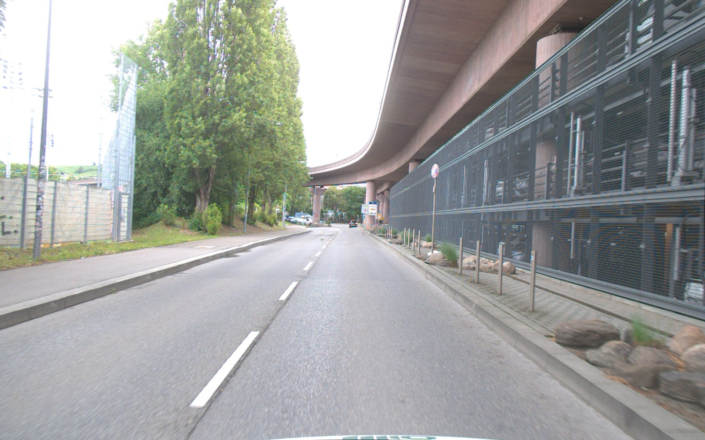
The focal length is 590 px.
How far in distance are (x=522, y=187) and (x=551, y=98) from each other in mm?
3426

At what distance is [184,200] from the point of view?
41.5m

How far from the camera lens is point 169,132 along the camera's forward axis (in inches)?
1589

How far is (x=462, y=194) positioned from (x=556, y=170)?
1363 centimetres

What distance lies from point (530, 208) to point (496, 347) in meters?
11.9

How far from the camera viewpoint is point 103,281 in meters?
11.5

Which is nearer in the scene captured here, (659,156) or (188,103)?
(659,156)

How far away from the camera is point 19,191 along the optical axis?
1787 centimetres

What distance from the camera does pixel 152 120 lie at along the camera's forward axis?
40.9 metres

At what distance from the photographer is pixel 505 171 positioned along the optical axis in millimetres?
21599

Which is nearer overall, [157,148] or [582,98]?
[582,98]

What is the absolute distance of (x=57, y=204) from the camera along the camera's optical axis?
782 inches

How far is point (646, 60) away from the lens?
1137 cm

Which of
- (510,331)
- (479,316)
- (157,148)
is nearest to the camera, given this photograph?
(510,331)

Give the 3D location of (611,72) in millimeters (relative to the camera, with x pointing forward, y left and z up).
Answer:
(12837, -5479, 2972)

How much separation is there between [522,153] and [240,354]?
1487cm

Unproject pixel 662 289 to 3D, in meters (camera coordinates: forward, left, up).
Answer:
(10.37, -5.32, -1.22)

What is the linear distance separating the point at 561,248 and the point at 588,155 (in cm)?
260

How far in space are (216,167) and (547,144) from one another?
22.5 metres

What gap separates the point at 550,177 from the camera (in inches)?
665

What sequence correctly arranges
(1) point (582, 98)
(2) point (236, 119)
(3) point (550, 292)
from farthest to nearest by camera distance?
(2) point (236, 119)
(1) point (582, 98)
(3) point (550, 292)

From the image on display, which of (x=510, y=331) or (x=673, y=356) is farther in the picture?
(x=510, y=331)

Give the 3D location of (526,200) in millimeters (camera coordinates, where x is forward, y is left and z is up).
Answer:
(18764, -5315, 499)
